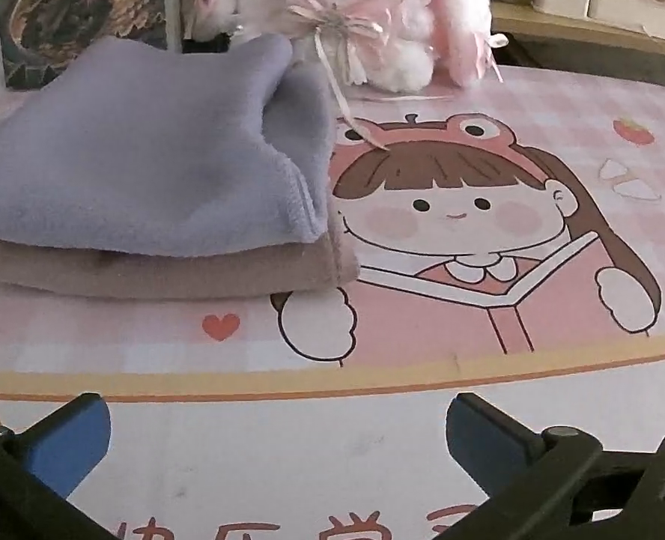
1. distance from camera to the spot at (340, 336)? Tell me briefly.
Its depth is about 24.1 centimeters.
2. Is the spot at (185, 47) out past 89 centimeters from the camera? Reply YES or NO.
NO
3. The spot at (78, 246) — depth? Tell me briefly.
Roughly 21.7 centimeters from the viewpoint.
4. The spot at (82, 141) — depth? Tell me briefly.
The camera is 24.6 centimeters from the spot at (82, 141).
